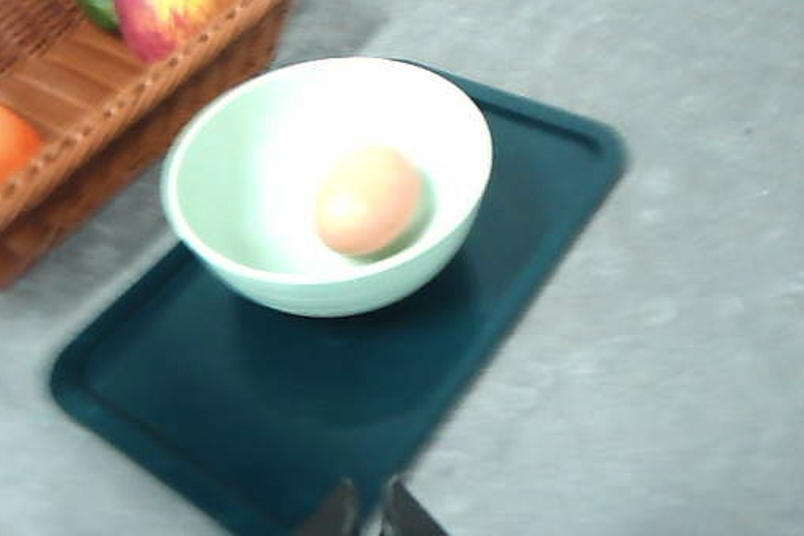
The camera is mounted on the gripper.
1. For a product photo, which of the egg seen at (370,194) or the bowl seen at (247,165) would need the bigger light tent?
the bowl
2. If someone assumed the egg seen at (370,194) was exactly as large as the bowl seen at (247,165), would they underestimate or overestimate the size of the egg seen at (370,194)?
overestimate
